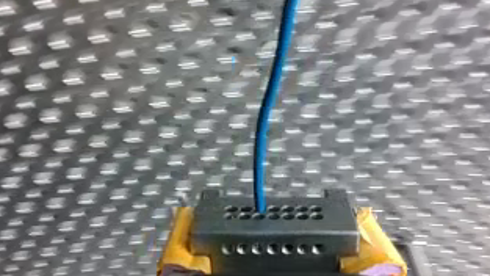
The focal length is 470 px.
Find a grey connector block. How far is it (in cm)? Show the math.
Location: (293, 239)
Opposite edges: (191, 231), (357, 231)
Apparent size = 357 - 191 = 166 px
Physical size ≈ 4.0 cm
Distance from the camera = focal length * physical size / apparent size = 470 * 4.0 / 166 = 11.3 cm
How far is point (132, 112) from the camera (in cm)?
25.8
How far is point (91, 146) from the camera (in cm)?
26.8
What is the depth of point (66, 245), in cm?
31.5
